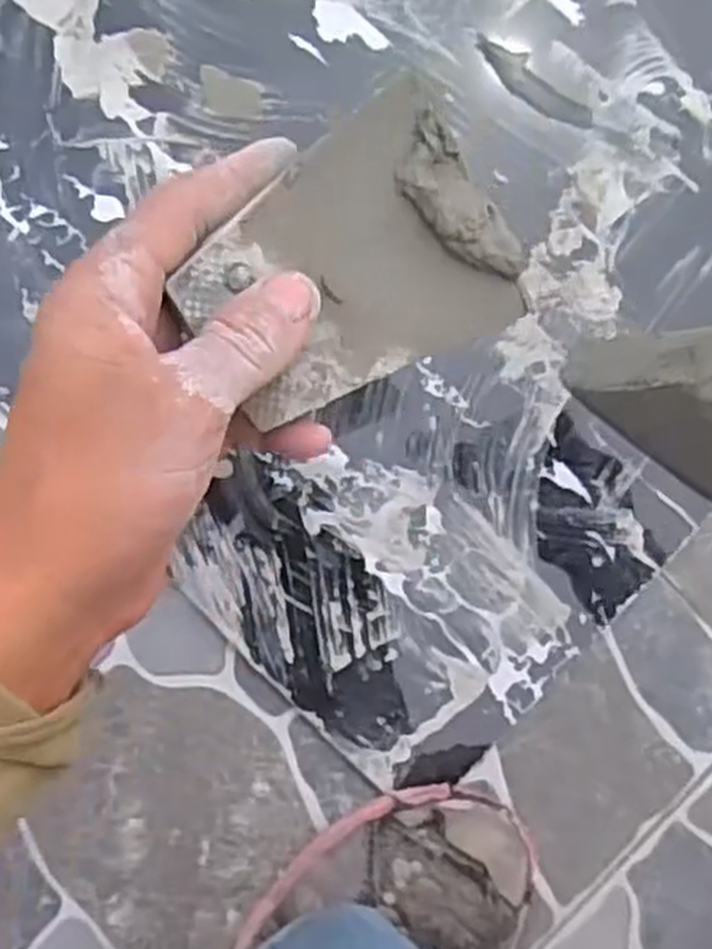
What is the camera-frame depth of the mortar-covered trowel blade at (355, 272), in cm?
28.3
